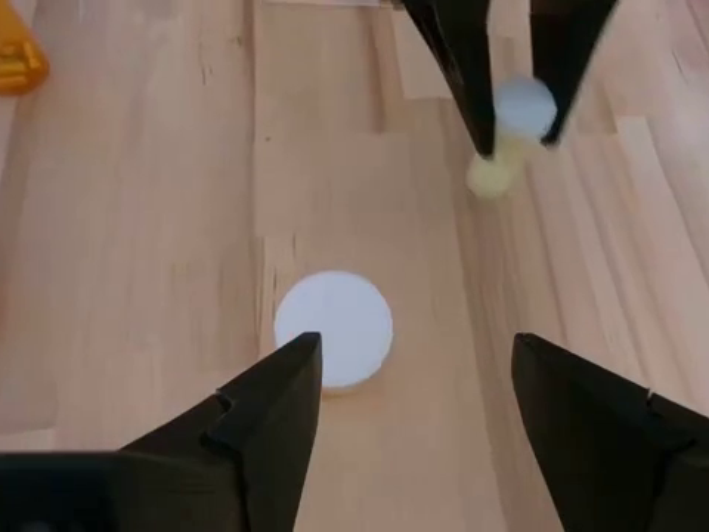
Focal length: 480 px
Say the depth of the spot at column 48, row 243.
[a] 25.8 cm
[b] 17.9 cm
a
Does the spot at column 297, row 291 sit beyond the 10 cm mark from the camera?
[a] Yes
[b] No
a
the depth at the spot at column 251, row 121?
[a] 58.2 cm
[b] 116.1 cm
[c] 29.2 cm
c
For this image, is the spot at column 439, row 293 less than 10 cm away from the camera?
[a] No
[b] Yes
a
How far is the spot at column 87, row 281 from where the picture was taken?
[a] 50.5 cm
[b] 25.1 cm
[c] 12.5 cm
b
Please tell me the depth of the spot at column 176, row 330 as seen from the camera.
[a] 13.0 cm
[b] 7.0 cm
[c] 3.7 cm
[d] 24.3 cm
d
